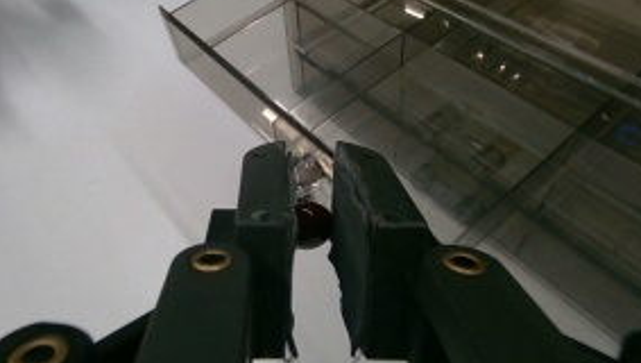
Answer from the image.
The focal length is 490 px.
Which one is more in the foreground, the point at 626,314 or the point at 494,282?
the point at 494,282
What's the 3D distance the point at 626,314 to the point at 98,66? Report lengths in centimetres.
32.7 cm
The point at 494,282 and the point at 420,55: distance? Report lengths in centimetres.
14.1 cm
